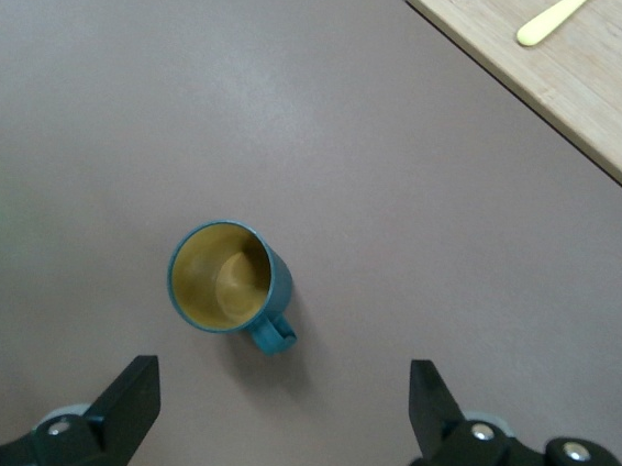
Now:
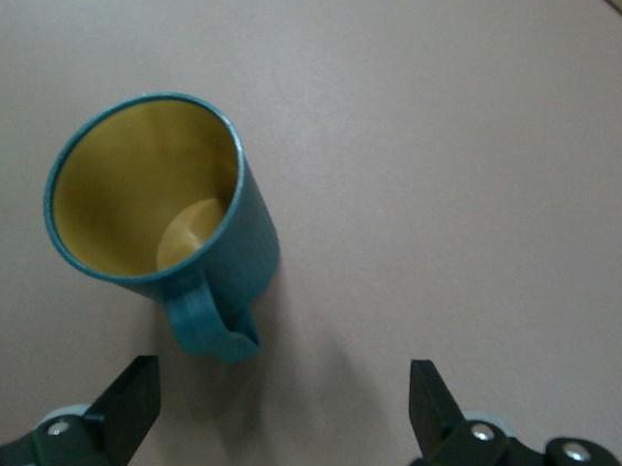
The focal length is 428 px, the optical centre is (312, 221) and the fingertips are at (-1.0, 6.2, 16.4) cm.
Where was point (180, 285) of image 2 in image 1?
[255, 324]
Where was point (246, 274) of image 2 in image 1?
[280, 301]
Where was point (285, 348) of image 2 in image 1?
[310, 334]
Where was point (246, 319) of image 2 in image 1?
[284, 323]
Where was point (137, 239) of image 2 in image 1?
[206, 293]
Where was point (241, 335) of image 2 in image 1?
[289, 337]
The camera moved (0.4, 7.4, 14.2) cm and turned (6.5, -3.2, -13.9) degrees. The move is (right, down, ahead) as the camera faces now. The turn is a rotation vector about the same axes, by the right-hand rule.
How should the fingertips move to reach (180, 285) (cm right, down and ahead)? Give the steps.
Match in image 1: (255, 324)
Lens distortion: small
With the camera's turn undone = (255, 324) rotated by (-6.5, 3.2, 13.9) degrees = (248, 361)
Shift in y = 361 - 285 = 76 px
Pixels from centre = 361 - 221 = 140 px
Depth = (focal length · move down - pixels from centre · move ahead) / shift = (428 · 7.4 - 140 · 14.2) / 76 = (3167.2 - 1988) / 76 = 1179.2 / 76 = 15.5 cm
Right of the camera = (x - centre x) · depth / focal length = (180 - 312) · 15.5 / 428 = -4.8 cm
Down from the camera = (y - centre y) · depth / focal length = (285 - 221) · 15.5 / 428 = 2.3 cm
From the fingertips = (right, down, depth) - fingertips = (-4.8, 2.3, 15.5) - (-1.0, 6.2, 16.4) = (-3.8, -3.9, -0.9) cm
Would the fingertips close on that exact spot? no
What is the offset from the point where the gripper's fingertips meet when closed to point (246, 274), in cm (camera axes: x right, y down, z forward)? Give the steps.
Match in image 1: (280, 301)
Lens distortion: small
With the camera's turn undone = (280, 301) rotated by (-6.5, 3.2, 13.9) degrees = (279, 344)
Shift in y = 344 - 274 = 70 px
Pixels from centre = 344 - 221 = 123 px
Depth = (focal length · move down - pixels from centre · move ahead) / shift = (428 · 7.4 - 123 · 14.2) / 70 = (3167.2 - 1746.6) / 70 = 1420.6 / 70 = 20.3 cm
Right of the camera = (x - centre x) · depth / focal length = (246 - 312) · 20.3 / 428 = -3.1 cm
Down from the camera = (y - centre y) · depth / focal length = (274 - 221) · 20.3 / 428 = 2.5 cm
From the fingertips = (right, down, depth) - fingertips = (-3.1, 2.5, 20.3) - (-1.0, 6.2, 16.4) = (-2.1, -3.7, 3.9) cm
Would the fingertips close on that exact spot? no
